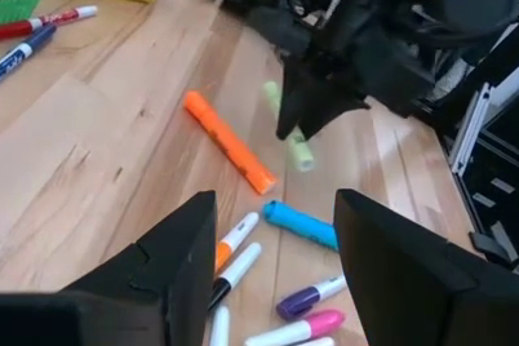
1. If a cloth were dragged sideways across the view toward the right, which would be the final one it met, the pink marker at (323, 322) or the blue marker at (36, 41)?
the pink marker
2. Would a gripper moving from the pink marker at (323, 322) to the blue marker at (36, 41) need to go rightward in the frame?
no
